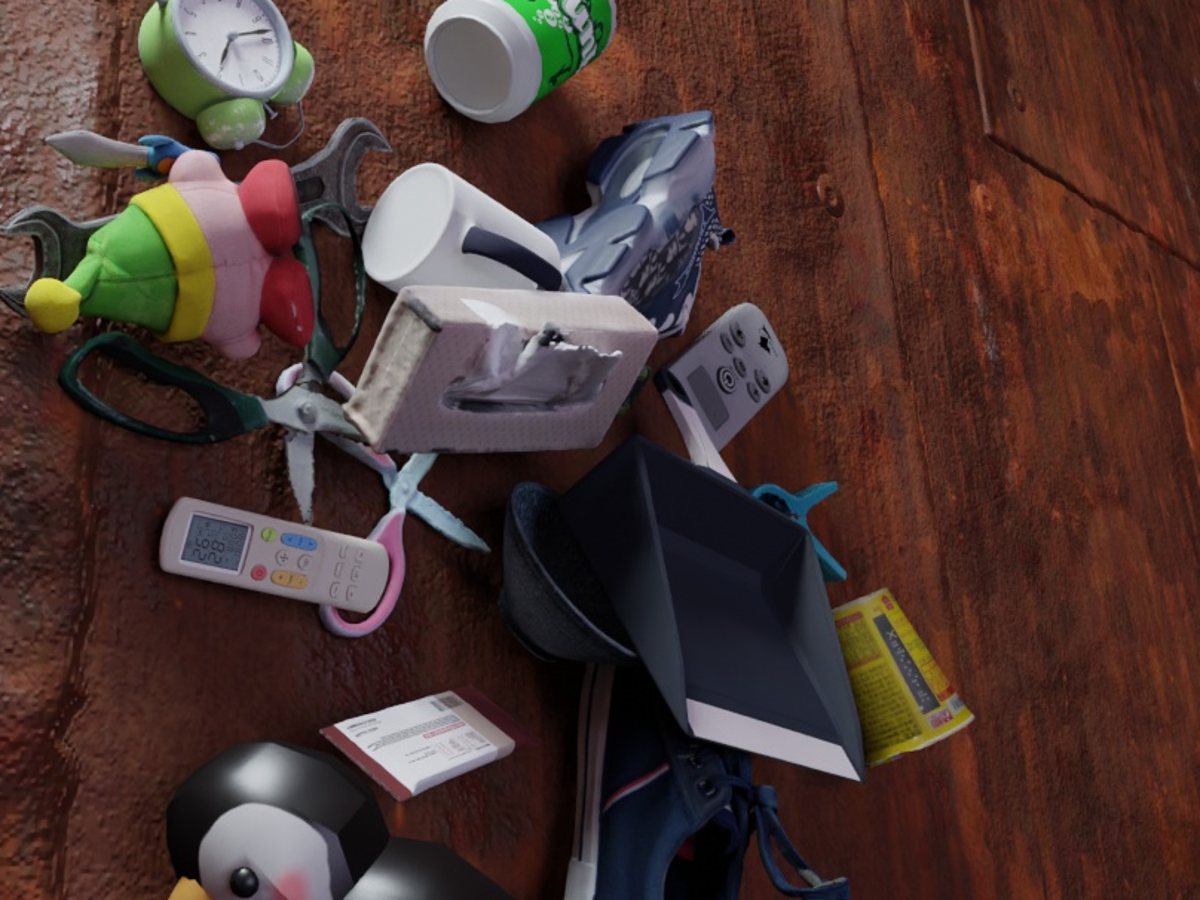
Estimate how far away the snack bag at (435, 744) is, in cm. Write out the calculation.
Edges: (321, 730), (524, 740)
Physical size parallel to the image plane ≈ 10.7 cm
Size in the image = √((524 − 321)² + (740 − 730)²) = 203 px
Focal length ≈ 1360 px
Distance = focal length × physical size ÷ size in the image = 1360 × 10.7 ÷ 203 = 71.7 cm
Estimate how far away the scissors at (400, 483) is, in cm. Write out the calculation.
Edges: (278, 375), (402, 585)
Physical size parallel to the image plane ≈ 14.0 cm
Size in the image = √((402 − 278)² + (585 − 375)²) = 244 px
Distance = focal length × physical size ÷ size in the image = 1360 × 14.0 ÷ 244 = 78.0 cm
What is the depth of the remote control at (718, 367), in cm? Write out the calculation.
Edges: (691, 406), (772, 327)
Physical size parallel to the image plane ≈ 8.8 cm
Size in the image = √((772 − 691)² + (406 − 327)²) = 113 px
Distance = focal length × physical size ÷ size in the image = 1360 × 8.8 ÷ 113 = 105.9 cm
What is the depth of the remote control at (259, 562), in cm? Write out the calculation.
Edges: (161, 530), (387, 583)
Physical size parallel to the image plane ≈ 12.1 cm
Size in the image = √((387 − 161)² + (583 − 530)²) = 232 px
Distance = focal length × physical size ÷ size in the image = 1360 × 12.1 ÷ 232 = 70.9 cm
